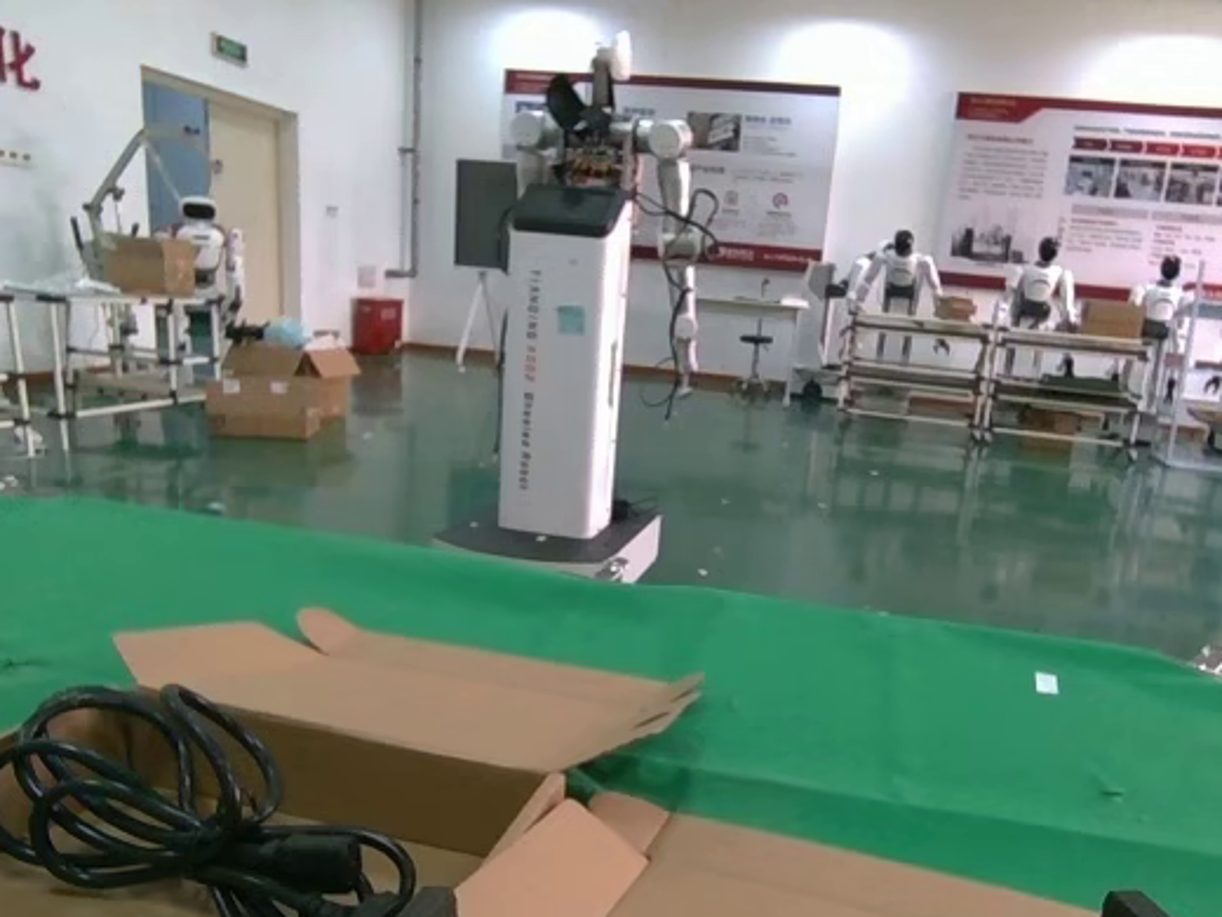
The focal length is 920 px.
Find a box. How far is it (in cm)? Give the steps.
Position in the image: (149, 266)
Endpoints: (146, 295), (150, 239)
Span in the image = √((150 − 146)² + (295 − 239)²) = 56 px
Actual span ≈ 27.8 cm
Distance from the camera = focal length × actual span / span in the image = 920 × 27.8 / 56 = 456.7 cm
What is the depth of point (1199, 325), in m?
5.770
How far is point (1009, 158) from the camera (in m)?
6.126
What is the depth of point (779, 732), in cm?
59.4
